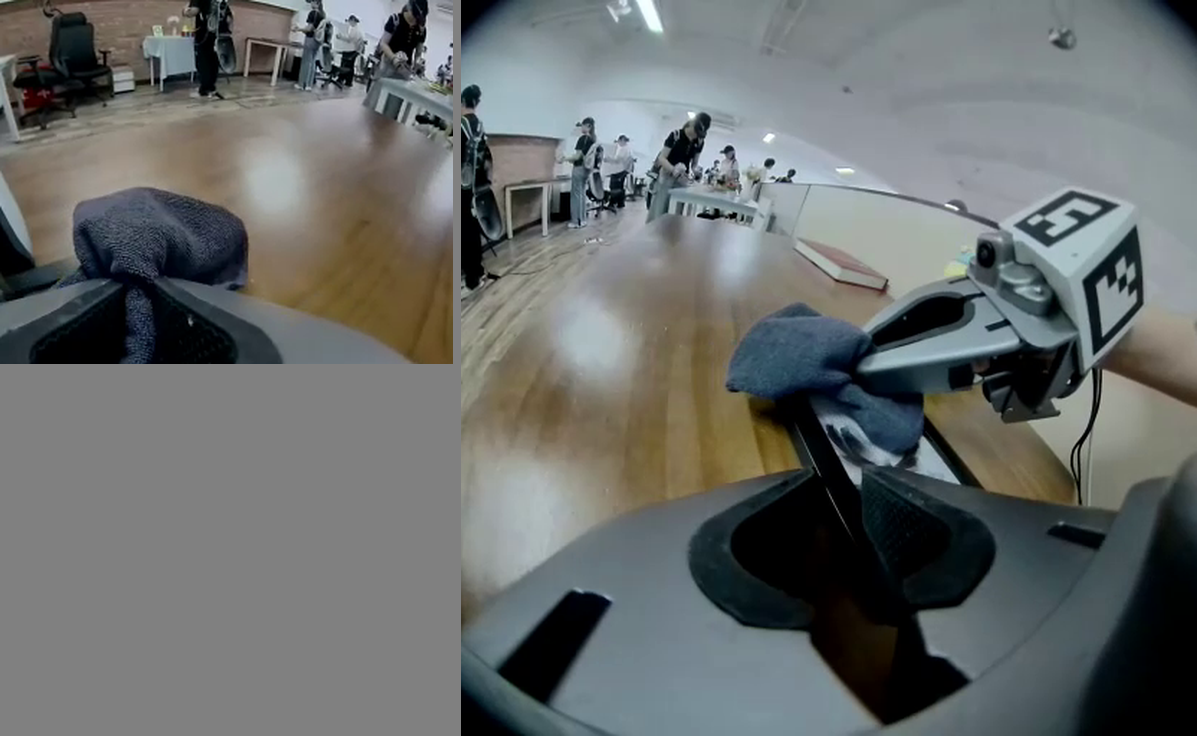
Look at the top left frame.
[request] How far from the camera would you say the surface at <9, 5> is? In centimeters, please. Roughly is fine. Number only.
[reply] 132
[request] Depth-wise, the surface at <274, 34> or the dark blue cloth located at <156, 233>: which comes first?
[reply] dark blue cloth located at <156, 233>
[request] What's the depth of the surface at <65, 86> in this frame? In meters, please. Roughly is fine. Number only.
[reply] 2.06
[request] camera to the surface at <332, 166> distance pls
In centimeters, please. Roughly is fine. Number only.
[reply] 31
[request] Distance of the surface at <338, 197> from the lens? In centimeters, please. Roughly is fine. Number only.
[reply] 26
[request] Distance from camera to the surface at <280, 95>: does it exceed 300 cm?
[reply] Yes
